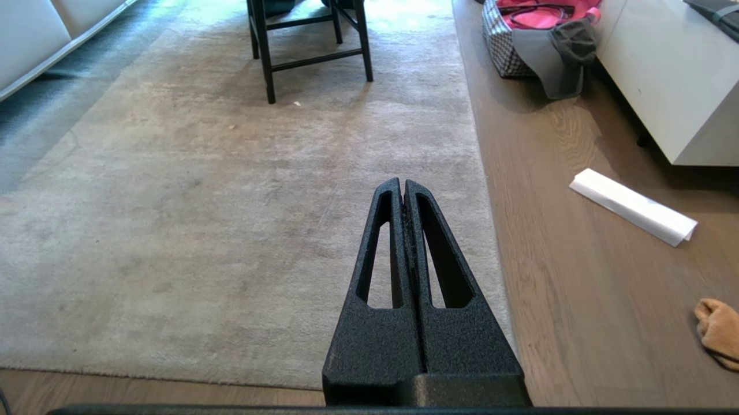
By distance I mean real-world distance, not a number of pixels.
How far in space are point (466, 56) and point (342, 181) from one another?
35.68 inches

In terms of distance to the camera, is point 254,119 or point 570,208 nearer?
point 570,208

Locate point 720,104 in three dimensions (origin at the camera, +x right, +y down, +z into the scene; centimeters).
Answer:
(79.7, -25.0, 84.7)

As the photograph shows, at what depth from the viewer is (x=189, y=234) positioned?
99.6cm

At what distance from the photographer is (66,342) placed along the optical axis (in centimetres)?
81.2

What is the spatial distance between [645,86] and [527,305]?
30.81 inches

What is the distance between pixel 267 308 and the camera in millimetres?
855

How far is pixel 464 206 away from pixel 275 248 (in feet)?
1.71

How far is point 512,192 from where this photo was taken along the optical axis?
1076mm

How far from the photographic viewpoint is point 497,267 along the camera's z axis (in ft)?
2.99

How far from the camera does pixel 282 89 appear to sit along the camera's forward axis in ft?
4.75

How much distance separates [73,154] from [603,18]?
1880 millimetres

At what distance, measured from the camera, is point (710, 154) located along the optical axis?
3.133ft

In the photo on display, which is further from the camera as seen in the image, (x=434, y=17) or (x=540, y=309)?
(x=434, y=17)

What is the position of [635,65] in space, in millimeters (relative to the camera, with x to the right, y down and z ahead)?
(816, -454, 1141)

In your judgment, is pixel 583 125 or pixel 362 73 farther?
pixel 362 73

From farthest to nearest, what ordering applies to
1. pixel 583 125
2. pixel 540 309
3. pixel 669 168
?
pixel 583 125
pixel 669 168
pixel 540 309

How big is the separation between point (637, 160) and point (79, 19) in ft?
6.90

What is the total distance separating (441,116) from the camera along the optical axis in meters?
1.32

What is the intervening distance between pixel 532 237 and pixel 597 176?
0.31 metres

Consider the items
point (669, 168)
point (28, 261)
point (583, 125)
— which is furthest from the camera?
point (583, 125)

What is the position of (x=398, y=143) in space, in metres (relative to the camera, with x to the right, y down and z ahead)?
(0.091, -0.228, 1.224)

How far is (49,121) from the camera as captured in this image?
133.4cm
